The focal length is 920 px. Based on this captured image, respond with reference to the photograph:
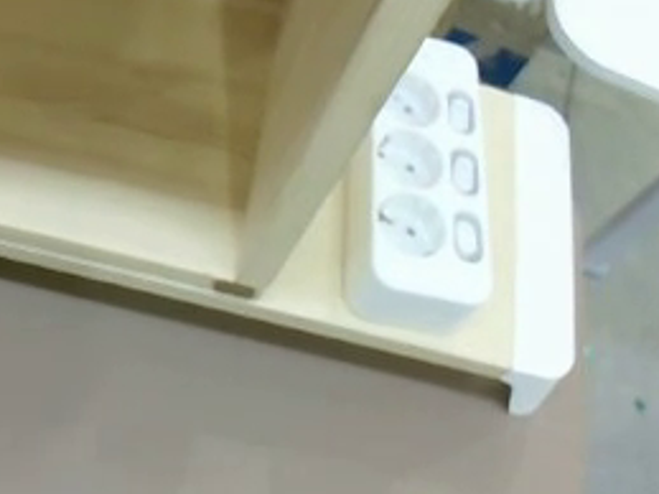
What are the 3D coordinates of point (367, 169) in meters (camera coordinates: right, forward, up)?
(0.021, 0.506, 0.043)

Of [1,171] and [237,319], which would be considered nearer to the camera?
[1,171]

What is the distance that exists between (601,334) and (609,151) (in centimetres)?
47.1

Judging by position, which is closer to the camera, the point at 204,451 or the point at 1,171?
the point at 1,171

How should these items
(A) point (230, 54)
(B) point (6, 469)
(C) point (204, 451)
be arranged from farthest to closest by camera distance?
(A) point (230, 54), (C) point (204, 451), (B) point (6, 469)

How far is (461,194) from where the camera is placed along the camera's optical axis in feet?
1.661

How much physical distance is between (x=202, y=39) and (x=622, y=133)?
5.617ft

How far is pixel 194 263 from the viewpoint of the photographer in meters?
0.459

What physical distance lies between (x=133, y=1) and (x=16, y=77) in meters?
0.088

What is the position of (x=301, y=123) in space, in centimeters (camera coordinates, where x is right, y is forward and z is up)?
(-1.1, 38.3, 5.2)

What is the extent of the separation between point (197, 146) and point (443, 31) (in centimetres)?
150.1

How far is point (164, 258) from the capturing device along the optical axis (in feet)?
1.495

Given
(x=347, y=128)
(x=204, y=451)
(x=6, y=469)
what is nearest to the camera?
(x=347, y=128)

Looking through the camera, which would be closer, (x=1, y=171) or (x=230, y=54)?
(x=1, y=171)

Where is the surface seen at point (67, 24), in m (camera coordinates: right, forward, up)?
(-0.146, 0.501, 0.129)

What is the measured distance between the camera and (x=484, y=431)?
54.7cm

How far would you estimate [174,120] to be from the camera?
494mm

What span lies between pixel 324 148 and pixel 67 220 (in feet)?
0.519

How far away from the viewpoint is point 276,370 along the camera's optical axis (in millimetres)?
523

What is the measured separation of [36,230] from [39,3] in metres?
0.147

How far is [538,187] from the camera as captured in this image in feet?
1.896

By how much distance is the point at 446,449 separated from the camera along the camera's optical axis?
0.534m

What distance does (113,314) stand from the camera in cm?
50.6
